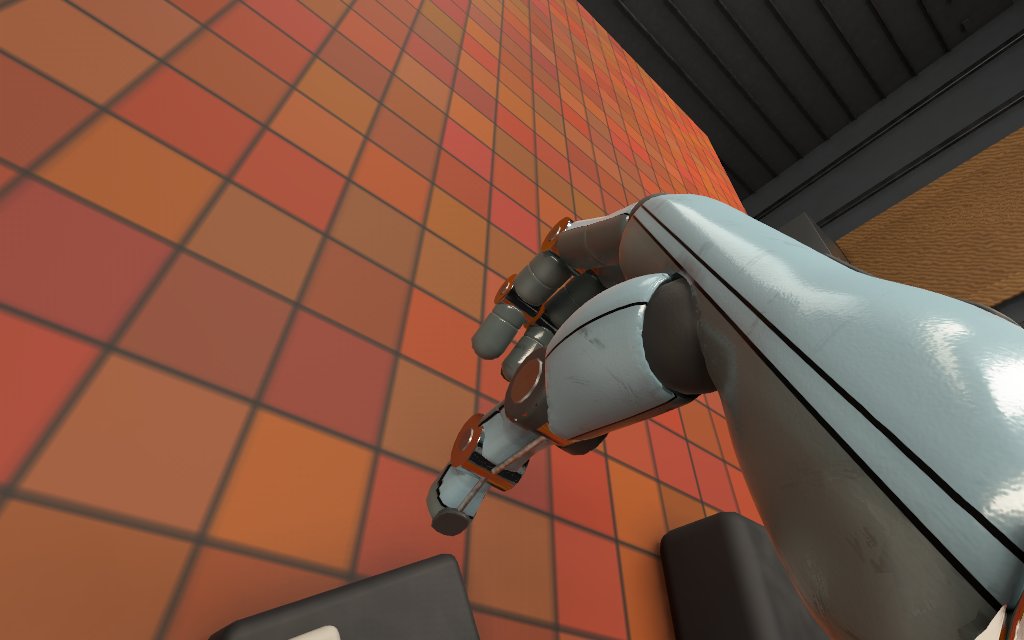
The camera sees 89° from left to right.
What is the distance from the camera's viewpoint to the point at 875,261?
3.975m

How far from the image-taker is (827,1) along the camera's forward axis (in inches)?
165.18

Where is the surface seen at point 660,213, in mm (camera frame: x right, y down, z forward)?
(37, -27, 132)

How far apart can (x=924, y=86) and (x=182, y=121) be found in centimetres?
586.6

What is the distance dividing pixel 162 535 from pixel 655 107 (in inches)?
72.80

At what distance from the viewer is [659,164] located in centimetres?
135.6

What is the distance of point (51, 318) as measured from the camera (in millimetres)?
265

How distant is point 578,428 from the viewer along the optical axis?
12.9cm

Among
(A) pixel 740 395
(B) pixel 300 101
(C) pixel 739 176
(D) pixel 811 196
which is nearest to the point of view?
(A) pixel 740 395

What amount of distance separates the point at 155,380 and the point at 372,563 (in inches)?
6.21

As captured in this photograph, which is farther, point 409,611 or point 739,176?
point 739,176

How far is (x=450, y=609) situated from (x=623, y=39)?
4.931 metres

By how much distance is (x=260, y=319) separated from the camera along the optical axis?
344mm

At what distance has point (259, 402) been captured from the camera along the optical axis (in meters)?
0.314

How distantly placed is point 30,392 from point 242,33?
0.394m

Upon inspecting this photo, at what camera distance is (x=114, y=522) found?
0.784ft

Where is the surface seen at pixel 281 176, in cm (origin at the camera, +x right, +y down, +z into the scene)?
(-18.8, -11.7, 42.7)

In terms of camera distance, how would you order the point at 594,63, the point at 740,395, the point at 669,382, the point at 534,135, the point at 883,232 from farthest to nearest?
the point at 883,232
the point at 594,63
the point at 534,135
the point at 669,382
the point at 740,395

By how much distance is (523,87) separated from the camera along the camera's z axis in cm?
95.8

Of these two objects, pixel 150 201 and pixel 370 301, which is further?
pixel 370 301

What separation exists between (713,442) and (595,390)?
2.116 ft

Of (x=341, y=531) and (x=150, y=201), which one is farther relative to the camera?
(x=150, y=201)

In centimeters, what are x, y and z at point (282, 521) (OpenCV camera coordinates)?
(-12.5, 11.0, 28.7)
